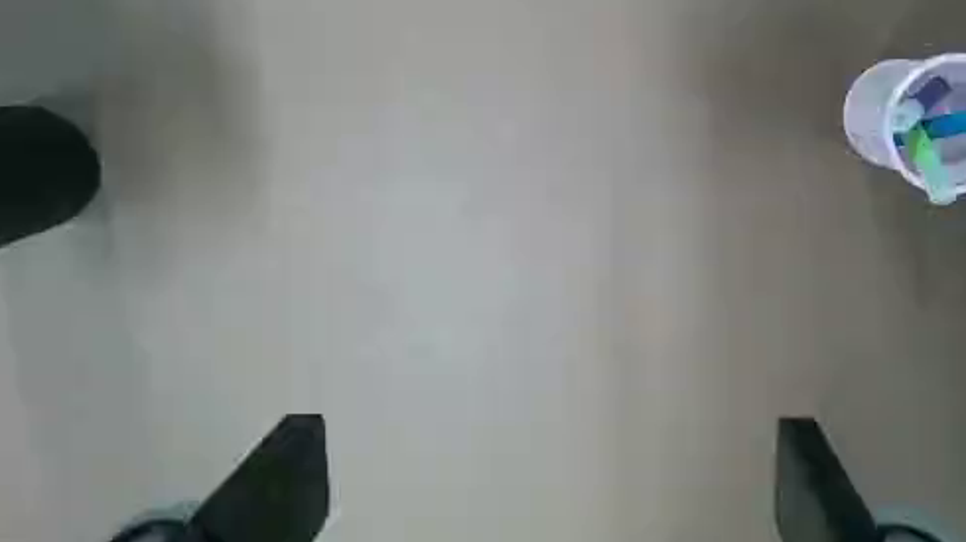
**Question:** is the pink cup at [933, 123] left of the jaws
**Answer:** No

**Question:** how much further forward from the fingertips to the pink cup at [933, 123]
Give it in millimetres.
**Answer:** 378

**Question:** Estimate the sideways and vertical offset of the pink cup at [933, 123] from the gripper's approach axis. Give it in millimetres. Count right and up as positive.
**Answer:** 232, 43

